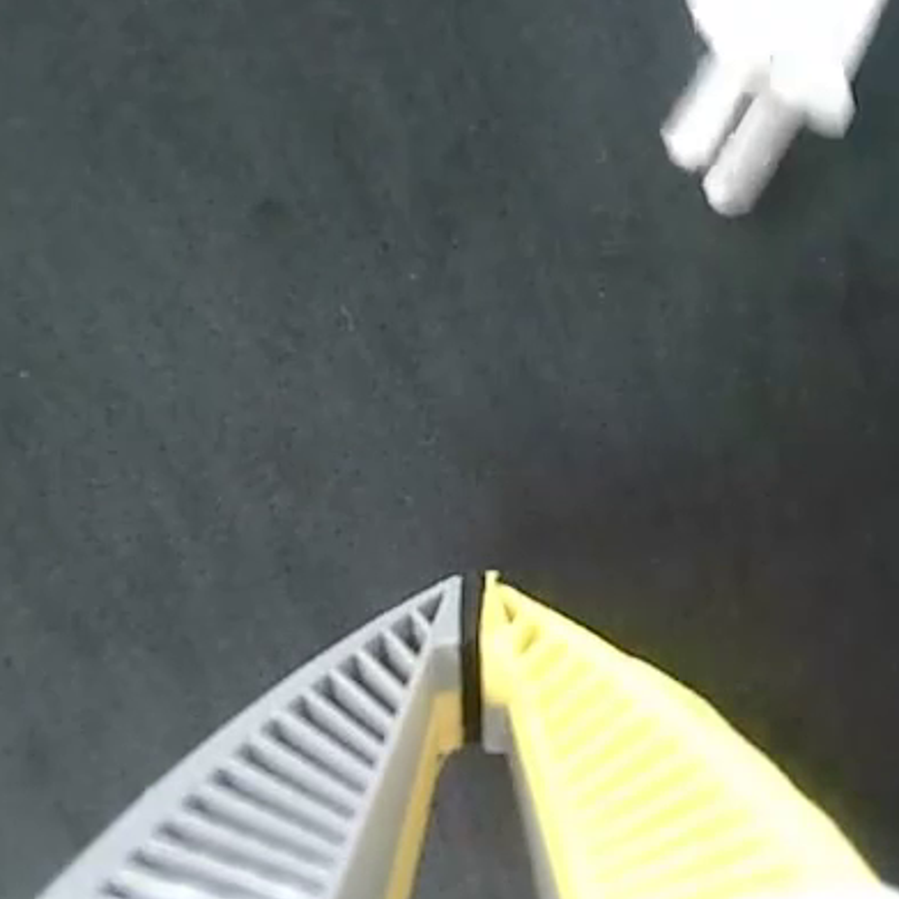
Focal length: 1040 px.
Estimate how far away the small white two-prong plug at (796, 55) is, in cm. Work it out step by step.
Physical size: about 2.0 cm
Edges: (693, 22), (853, 73)
Apparent size = sqrt((853 - 693)^2 + (73 - 22)^2) = 168 px
Distance = focal length * physical size / apparent size = 1040 * 2.0 / 168 = 12.4 cm
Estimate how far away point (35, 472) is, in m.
0.14
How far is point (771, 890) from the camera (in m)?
0.08
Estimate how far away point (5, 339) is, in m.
0.14
